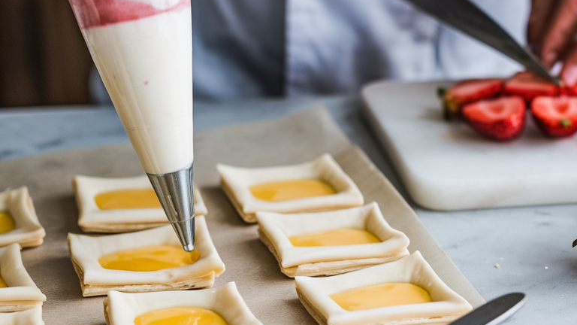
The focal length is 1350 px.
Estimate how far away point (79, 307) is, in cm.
76.3
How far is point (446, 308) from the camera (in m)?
0.723
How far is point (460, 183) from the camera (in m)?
0.897
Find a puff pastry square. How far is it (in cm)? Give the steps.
Pixel: (382, 315)
Endpoints: (306, 306), (467, 302)
Size in pixels = √((467 - 306)² + (306 - 302)²) = 161 px
Actual size ≈ 8.6 cm
Depth = focal length · actual size / size in pixels = 1350 · 8.6 / 161 = 72.1 cm
